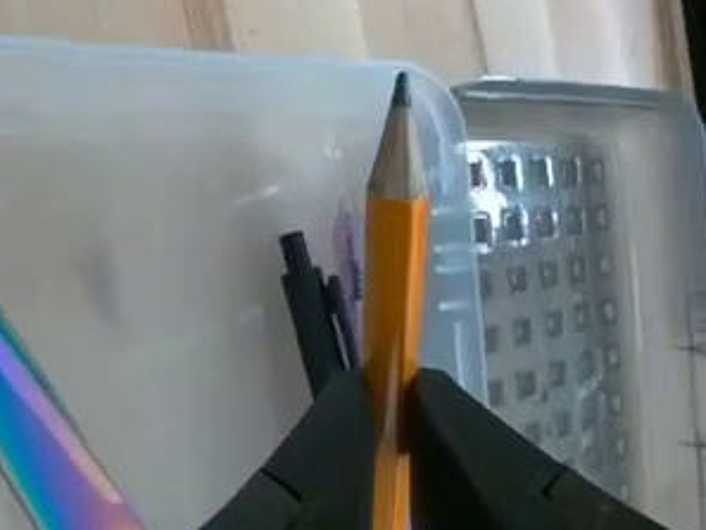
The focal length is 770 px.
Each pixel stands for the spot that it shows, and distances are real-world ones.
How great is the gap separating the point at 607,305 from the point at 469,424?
20.9 cm

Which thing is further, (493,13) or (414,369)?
(493,13)

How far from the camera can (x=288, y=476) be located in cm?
7.3

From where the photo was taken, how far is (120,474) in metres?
0.167

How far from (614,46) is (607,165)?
5.9cm

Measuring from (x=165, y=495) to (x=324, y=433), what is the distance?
0.339 ft

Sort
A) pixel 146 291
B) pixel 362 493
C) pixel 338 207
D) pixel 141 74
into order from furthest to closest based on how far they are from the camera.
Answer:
pixel 338 207, pixel 146 291, pixel 141 74, pixel 362 493

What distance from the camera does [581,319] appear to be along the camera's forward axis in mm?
271

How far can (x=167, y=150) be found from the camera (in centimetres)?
17.6

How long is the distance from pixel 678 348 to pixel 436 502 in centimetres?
22.9

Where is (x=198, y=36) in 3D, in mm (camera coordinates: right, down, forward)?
(-37, -55, 187)

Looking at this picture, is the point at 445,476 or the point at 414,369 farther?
the point at 414,369

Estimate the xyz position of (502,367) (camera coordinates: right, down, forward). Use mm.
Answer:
(47, 32, 245)

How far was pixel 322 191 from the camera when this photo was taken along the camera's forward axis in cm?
20.2

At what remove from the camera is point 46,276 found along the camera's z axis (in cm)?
16.0

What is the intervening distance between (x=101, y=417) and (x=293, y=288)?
5.3 cm

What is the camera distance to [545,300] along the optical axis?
259 mm

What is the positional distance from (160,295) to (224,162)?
0.035 meters

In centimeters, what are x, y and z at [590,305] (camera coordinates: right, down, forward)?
(8.4, 1.4, 27.5)

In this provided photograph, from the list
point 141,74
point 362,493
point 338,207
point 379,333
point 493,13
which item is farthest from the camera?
point 493,13

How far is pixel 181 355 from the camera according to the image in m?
0.177

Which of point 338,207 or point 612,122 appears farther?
point 612,122

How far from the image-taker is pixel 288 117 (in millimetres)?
186
